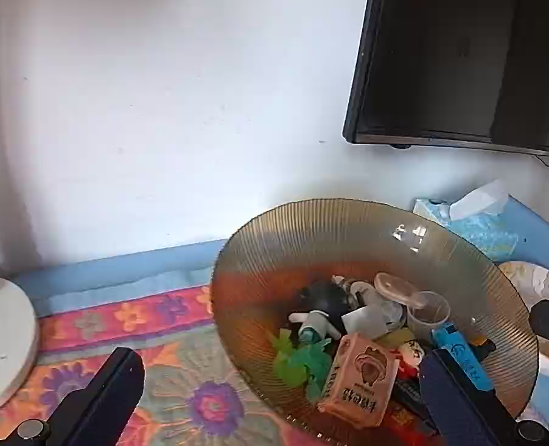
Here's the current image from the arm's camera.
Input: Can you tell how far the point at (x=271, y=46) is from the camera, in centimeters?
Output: roughly 33.2 cm
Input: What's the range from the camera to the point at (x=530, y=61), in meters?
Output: roughly 0.331 m
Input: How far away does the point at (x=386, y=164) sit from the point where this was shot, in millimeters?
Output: roughly 473 mm
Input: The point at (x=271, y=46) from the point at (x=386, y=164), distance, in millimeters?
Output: roughly 226 mm
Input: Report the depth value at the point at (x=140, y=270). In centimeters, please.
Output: roughly 36.0 cm
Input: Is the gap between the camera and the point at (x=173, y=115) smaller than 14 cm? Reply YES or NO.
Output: NO
